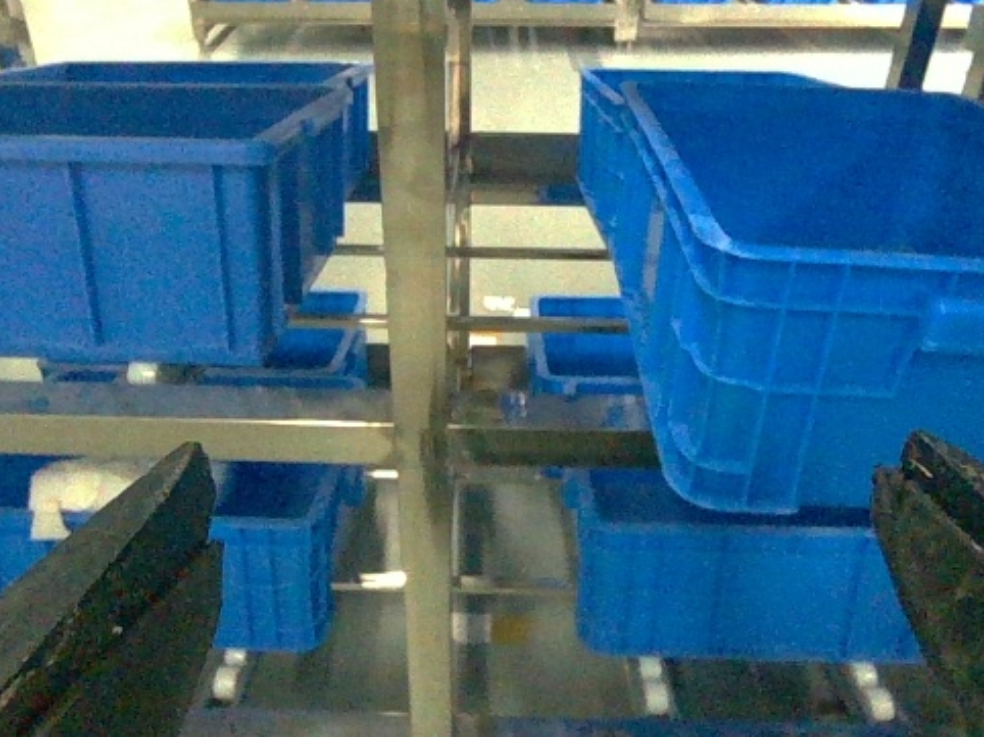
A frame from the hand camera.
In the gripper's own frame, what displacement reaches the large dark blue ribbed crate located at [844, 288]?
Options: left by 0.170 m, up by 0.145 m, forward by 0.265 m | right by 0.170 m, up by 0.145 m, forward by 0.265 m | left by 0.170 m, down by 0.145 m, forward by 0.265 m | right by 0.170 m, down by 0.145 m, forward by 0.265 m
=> right by 0.170 m, down by 0.145 m, forward by 0.265 m
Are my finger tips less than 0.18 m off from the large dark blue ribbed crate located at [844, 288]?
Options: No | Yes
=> No
